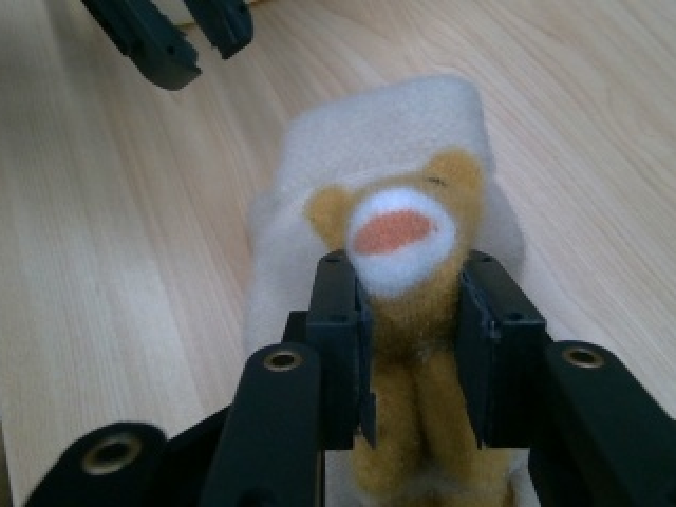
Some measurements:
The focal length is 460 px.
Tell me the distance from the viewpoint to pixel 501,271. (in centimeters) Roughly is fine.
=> 9 cm
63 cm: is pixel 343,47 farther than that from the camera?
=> no
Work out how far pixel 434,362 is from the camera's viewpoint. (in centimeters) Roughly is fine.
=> 9 cm
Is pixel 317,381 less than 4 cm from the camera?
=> no
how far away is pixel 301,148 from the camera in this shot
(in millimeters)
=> 142 mm
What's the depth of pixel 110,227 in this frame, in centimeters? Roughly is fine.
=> 24 cm
